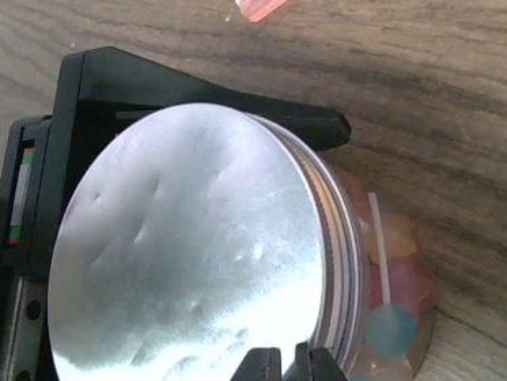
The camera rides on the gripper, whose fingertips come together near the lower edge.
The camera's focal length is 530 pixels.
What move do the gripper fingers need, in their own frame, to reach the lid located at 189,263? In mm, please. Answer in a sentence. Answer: That's 21 millimeters to the left, 9 millimeters up and 24 millimeters forward.
